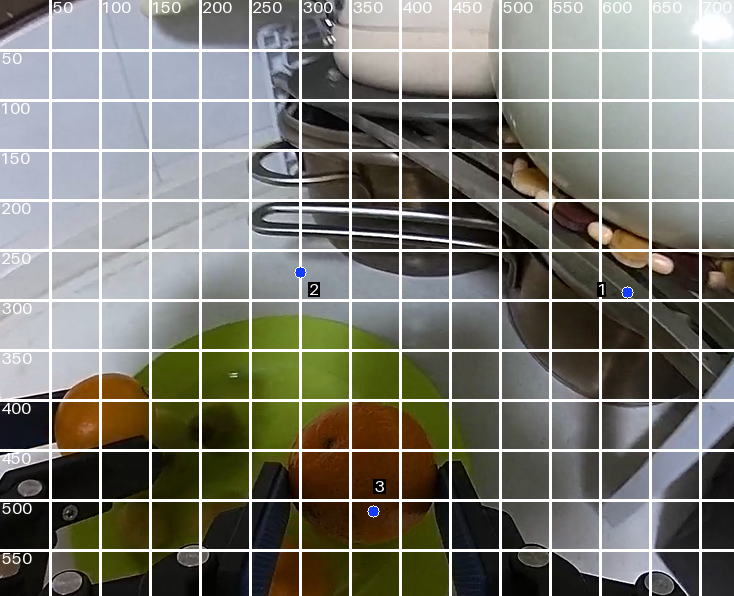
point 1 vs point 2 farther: Point 2.
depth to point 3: 9.9 centimeters.
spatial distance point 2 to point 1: 25.3 centimeters.
